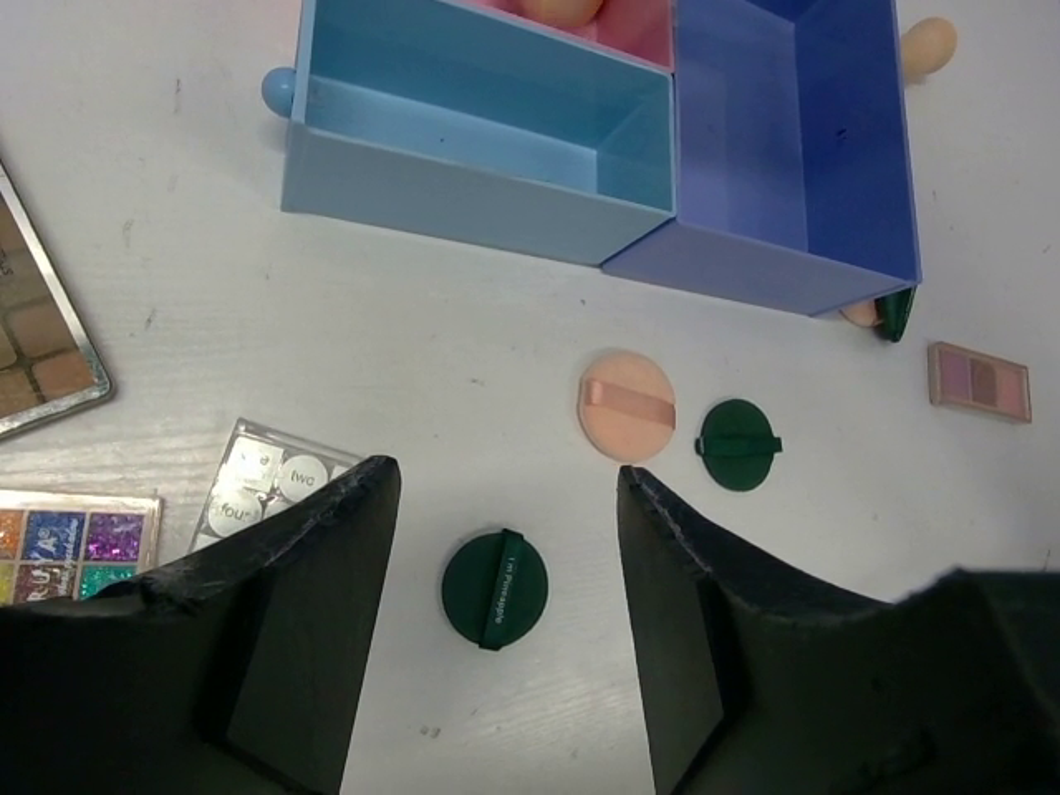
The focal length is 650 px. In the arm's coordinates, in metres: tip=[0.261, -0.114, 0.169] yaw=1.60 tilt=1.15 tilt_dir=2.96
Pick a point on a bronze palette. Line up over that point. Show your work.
Bronze palette: pixel (53, 376)
Spot straight below the gripper: (363, 510)
Gap right in the picture ≈ -0.120 m
Gap up in the picture ≈ 0.045 m
Picture right, in the arm's axes = (cos(yaw), sin(yaw)) = (cos(1.60), sin(1.60)) = (-0.029, 1.000)
Picture up, in the arm's axes = (-sin(yaw), cos(yaw)) = (-1.000, -0.029)
Move = gap right × picture right + gap up × picture up = -0.120 × (-0.029, 1.000) + 0.045 × (-1.000, -0.029) = (-0.042, -0.121) m
Target = tip + move = (0.261, -0.114) + (-0.042, -0.121) = (0.219, -0.235) m
Distance to move = √((-0.042)² + (-0.121)²) = 0.128 m
Already lined up (within 0.02 m)? 0.128 ≥ 0.02, so no
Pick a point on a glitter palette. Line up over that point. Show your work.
Glitter palette: pixel (68, 545)
Spot straight below the gripper: (363, 510)
Gap right in the picture ≈ -0.108 m
Gap up in the picture ≈ -0.017 m
Picture right, in the arm's axes = (cos(yaw), sin(yaw)) = (cos(1.60), sin(1.60)) = (-0.029, 1.000)
Picture up, in the arm's axes = (-sin(yaw), cos(yaw)) = (-1.000, -0.029)
Move = gap right × picture right + gap up × picture up = -0.108 × (-0.029, 1.000) + (-0.017) × (-1.000, -0.029) = (0.020, -0.108) m
Target = tip + move = (0.261, -0.114) + (0.020, -0.108) = (0.281, -0.222) m
Distance to move = √(0.020² + (-0.108)²) = 0.110 m
Already lined up (within 0.02 m)? 0.110 ≥ 0.02, so no
